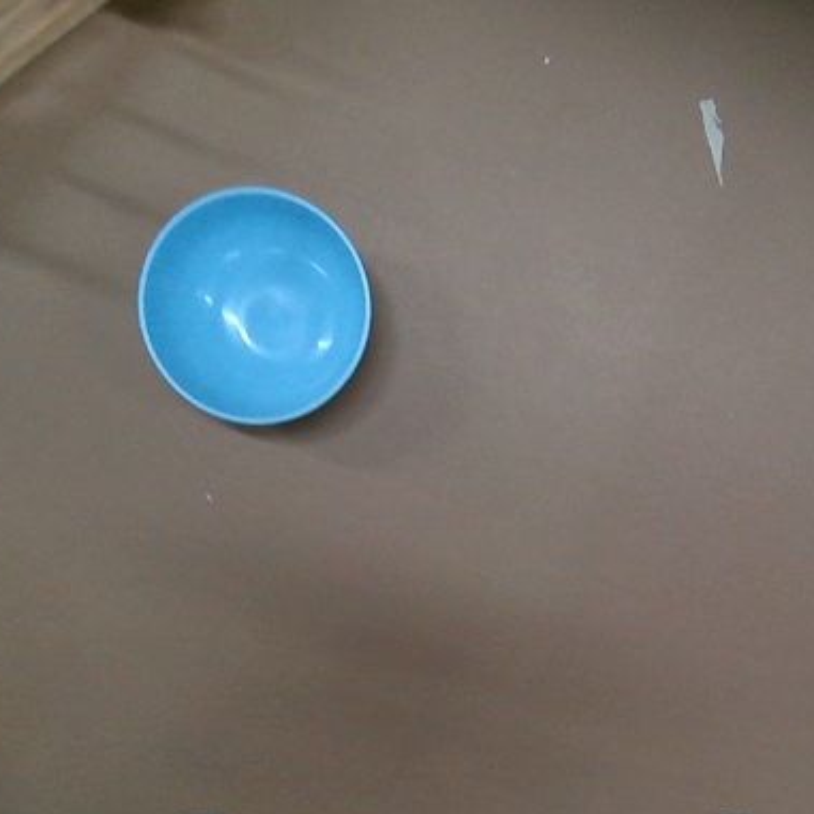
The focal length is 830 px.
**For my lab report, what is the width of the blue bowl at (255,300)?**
13.3 centimetres.

